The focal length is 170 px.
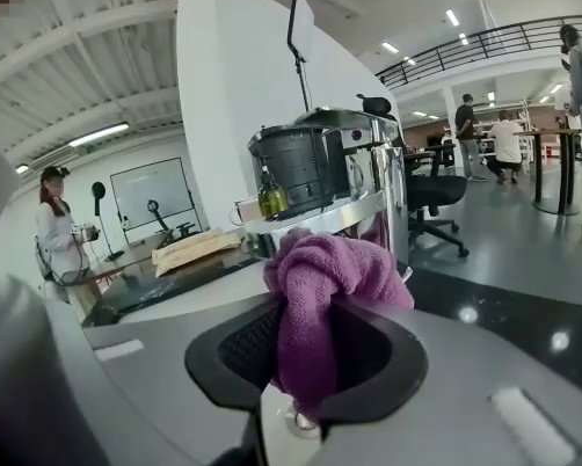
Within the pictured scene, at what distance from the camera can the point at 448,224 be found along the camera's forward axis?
3.442 ft

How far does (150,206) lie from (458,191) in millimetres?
3607

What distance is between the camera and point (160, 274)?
0.350 m

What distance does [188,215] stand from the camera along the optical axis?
9.137 feet

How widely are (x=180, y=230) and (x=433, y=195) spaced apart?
3163 millimetres

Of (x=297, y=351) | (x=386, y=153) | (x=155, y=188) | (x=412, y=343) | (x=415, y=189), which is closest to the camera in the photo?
(x=412, y=343)

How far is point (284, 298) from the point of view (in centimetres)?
9.7

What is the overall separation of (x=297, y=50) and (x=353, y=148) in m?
1.107

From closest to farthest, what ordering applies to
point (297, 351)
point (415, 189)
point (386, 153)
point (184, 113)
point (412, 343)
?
point (412, 343) → point (297, 351) → point (386, 153) → point (184, 113) → point (415, 189)

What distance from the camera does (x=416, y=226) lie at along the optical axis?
1.056m

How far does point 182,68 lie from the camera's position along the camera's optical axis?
24.15 inches

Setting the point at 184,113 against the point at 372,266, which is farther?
the point at 184,113

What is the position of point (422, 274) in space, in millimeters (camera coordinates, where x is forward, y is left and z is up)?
(179, -157, -55)

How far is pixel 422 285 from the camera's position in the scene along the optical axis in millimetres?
164

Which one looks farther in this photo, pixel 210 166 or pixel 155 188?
pixel 155 188

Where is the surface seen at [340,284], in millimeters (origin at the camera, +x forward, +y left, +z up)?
(96, -27, -29)

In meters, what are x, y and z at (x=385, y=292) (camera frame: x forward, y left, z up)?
(0.101, -0.059, -0.039)

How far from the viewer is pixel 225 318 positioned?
7.7cm

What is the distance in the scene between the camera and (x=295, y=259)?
0.094 m

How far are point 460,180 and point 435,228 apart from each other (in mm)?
377

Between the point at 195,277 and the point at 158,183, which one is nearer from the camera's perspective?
the point at 195,277

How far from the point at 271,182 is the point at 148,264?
0.408 m

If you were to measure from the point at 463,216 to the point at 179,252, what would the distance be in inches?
81.21
